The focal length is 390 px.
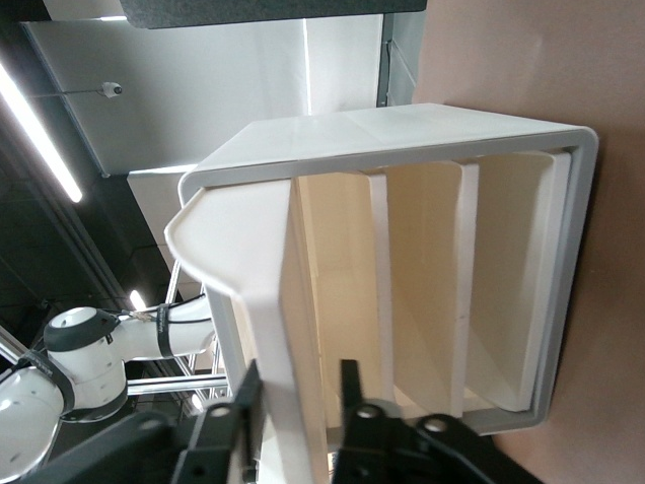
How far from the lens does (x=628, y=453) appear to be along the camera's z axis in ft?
0.90

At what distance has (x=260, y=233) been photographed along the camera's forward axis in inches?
7.42

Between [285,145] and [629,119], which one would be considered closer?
[629,119]

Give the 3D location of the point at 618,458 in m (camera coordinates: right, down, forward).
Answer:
(0.218, 0.159, 0.284)

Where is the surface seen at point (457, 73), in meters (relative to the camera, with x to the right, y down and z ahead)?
(0.180, -0.223, 0.519)

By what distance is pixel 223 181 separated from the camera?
10.53 inches

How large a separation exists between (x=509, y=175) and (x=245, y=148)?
220mm

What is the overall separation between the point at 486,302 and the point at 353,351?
0.16 meters

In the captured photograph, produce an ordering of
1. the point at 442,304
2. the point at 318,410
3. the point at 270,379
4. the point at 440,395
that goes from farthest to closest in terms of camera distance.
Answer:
the point at 440,395 → the point at 442,304 → the point at 318,410 → the point at 270,379

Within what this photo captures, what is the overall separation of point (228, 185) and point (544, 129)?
22.5cm

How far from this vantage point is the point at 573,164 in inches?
10.96

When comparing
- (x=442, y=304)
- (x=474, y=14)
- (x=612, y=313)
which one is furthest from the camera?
(x=474, y=14)

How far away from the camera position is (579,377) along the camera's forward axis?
1.047 ft

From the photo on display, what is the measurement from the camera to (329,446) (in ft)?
1.19

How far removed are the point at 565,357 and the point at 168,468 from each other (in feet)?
1.13

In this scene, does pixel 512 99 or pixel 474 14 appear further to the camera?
pixel 474 14

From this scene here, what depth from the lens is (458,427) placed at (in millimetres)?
109

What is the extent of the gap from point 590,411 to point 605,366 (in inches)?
1.84

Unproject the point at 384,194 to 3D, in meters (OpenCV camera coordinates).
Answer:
(0.045, -0.034, 0.283)

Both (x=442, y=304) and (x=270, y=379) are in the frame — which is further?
(x=442, y=304)

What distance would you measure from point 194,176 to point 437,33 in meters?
0.48

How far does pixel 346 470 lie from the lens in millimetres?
86

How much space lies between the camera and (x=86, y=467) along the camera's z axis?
0.301ft
